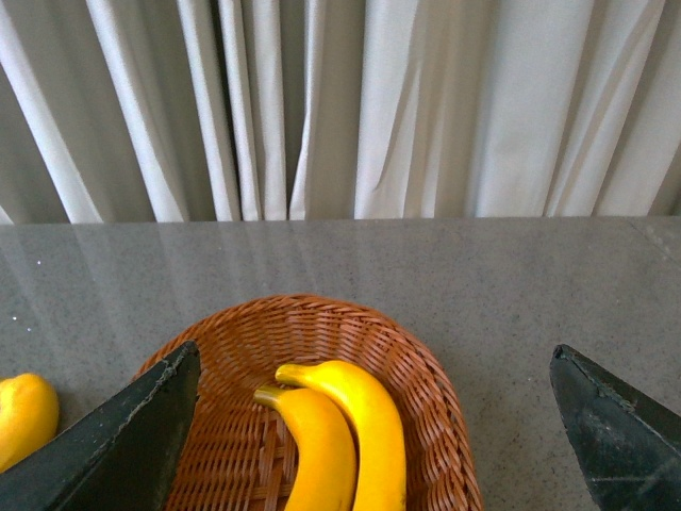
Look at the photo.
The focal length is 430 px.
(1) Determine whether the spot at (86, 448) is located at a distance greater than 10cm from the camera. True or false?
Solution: false
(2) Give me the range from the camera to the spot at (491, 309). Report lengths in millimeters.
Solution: Maybe 463mm.
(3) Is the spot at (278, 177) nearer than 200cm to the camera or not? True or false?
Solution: true
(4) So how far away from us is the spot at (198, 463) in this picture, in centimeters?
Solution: The depth is 31cm.
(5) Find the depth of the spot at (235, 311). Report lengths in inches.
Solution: Its depth is about 15in.
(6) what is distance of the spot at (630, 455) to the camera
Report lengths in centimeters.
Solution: 8cm, roughly.
